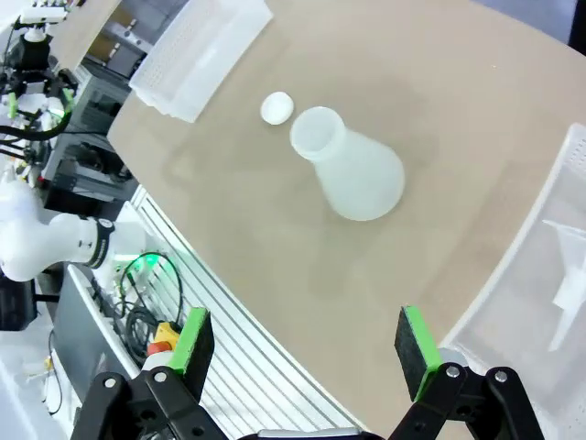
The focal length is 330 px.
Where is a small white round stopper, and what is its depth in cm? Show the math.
Pixel: (276, 106)
Opposite edges: (264, 121), (289, 96)
Apparent span = √((289 - 264)² + (121 - 96)²) = 35 px
Real span ≈ 5.5 cm
Depth = focal length · real span / apparent span = 330 · 5.5 / 35 = 51.9 cm
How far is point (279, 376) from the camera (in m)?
0.579
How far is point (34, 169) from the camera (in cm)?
140.1
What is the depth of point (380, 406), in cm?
36.0
